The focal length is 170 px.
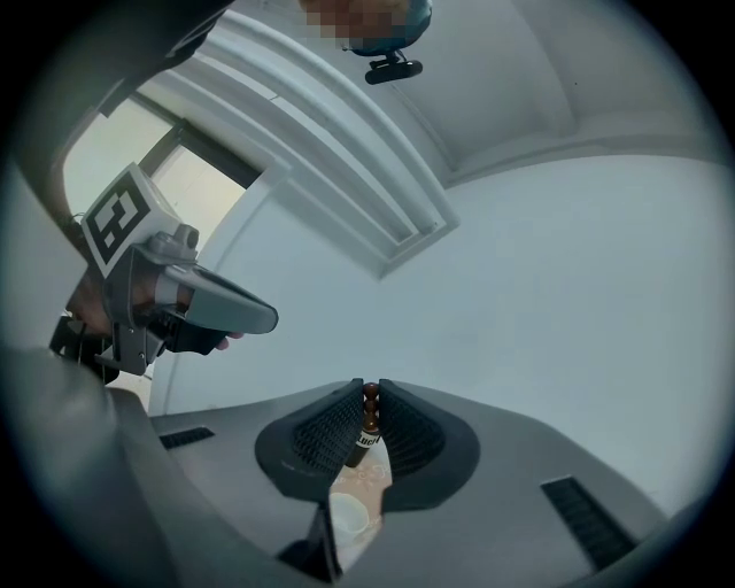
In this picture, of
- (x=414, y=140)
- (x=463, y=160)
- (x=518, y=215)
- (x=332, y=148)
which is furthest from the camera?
(x=463, y=160)

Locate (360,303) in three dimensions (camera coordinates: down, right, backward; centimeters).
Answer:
(7.8, -6.0, -121.7)

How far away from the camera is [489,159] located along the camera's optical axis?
4.017 feet

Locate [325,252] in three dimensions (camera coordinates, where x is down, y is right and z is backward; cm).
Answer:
(-25.7, -27.1, -106.1)

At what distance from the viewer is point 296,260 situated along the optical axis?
3.179ft

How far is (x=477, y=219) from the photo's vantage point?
34.54 inches

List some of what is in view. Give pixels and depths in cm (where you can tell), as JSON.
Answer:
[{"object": "cup", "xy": [348, 517]}, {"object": "dark tumbler", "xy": [370, 420], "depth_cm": 9.6}]

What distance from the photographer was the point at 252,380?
858mm

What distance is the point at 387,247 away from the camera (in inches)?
51.73

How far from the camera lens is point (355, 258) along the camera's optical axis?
1.18m

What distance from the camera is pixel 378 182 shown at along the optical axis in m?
1.02

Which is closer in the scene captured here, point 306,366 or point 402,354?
point 402,354

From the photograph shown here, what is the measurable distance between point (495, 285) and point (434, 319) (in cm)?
30.4

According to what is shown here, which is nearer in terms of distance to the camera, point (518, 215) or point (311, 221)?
point (518, 215)

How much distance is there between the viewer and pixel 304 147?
88.4 cm

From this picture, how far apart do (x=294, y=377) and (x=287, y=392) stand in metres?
0.12

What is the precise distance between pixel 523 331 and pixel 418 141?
1.71 m

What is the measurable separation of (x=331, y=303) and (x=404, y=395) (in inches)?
41.50
